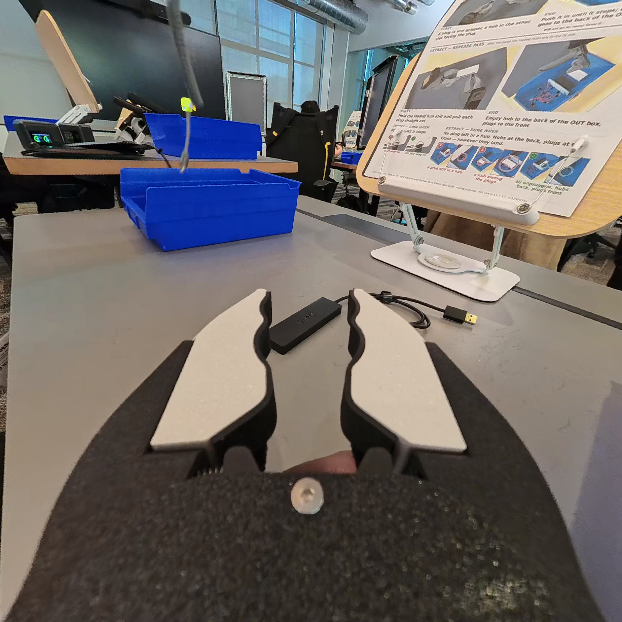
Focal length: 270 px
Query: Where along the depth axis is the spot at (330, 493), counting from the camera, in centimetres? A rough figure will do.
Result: Approximately 5 cm
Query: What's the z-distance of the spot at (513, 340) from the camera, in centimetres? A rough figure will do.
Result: Approximately 31 cm
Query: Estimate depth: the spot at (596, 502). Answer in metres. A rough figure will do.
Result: Approximately 0.17 m
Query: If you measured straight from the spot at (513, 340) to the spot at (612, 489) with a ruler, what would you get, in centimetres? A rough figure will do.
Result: Approximately 16 cm
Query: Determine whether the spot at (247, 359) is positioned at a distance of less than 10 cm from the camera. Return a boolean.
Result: True
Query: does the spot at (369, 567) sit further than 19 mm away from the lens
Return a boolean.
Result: True
